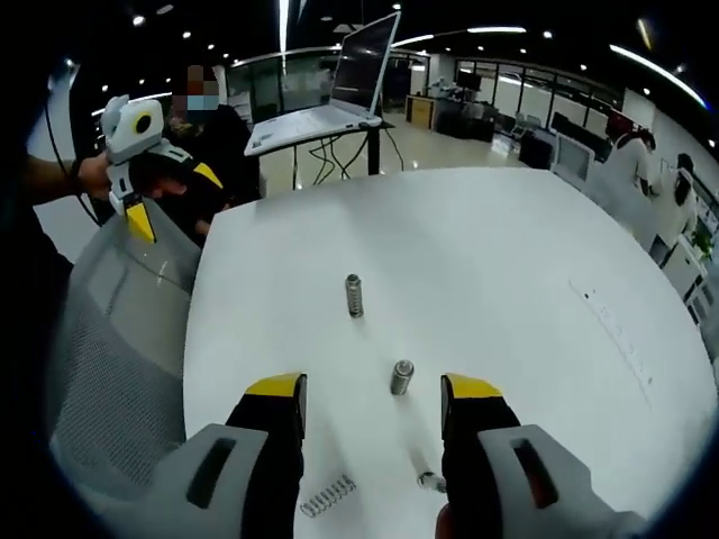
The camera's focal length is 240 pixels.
> Compare pixel (566, 245) with pixel (527, 368): which one is closer to the camera? Format: JSON
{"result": "pixel (527, 368)"}
> how far away is pixel (434, 224) from the camera in this shot
Answer in centimeters. Format: JSON
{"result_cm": 39.5}
> Which lies at the greater depth: pixel (431, 142) or pixel (318, 250)? Format: JSON
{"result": "pixel (431, 142)"}
> Check whether pixel (390, 101) lies at a greater depth than pixel (360, 192). Format: JSON
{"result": true}
> For the log: distance between pixel (431, 142) and pixel (434, 224)? Answer in centimeters. Format: JSON
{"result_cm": 394.3}
